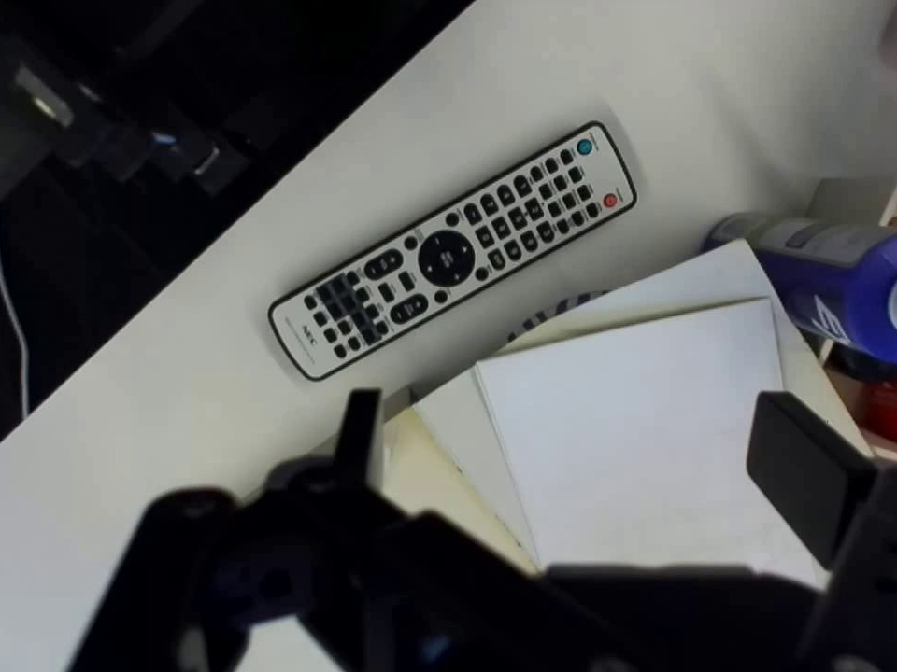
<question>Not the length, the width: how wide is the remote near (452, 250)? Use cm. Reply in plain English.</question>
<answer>Edge to edge, the remote near (452, 250) spans 5.0 cm.</answer>
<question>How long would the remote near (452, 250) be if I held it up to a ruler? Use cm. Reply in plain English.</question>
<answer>Along its longest axis, the remote near (452, 250) measures 21.1 cm.</answer>
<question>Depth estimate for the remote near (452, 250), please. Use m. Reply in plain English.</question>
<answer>Measured from the camera, the remote near (452, 250) is 0.376 m away.</answer>
